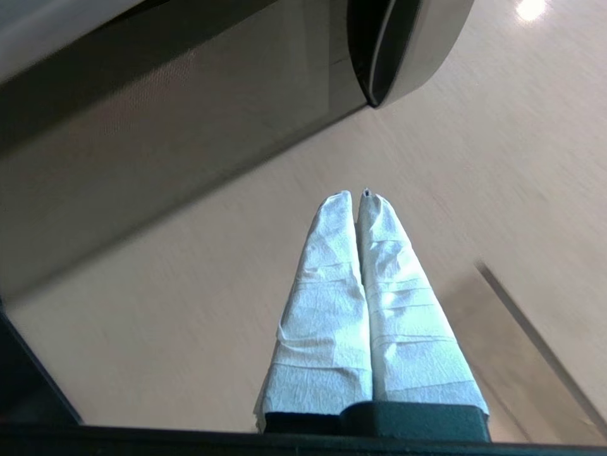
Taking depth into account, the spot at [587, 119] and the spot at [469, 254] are 168 mm apart.
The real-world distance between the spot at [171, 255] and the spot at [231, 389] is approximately 133 mm.
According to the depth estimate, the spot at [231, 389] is 372 mm from the camera.
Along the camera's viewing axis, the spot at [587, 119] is 372 mm out.
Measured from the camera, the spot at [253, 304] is 373 mm away.
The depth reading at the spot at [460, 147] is 374 mm.
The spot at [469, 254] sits 373 mm from the camera.
